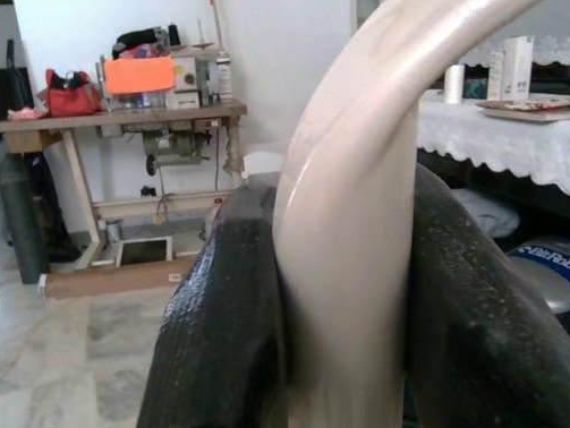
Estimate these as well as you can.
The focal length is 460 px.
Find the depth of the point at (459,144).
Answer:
~106.5 cm
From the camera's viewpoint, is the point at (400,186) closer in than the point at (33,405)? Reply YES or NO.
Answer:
YES
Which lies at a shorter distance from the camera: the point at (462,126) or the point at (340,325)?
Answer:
the point at (340,325)
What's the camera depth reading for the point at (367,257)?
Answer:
~6.3 cm
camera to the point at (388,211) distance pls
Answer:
~6.1 cm
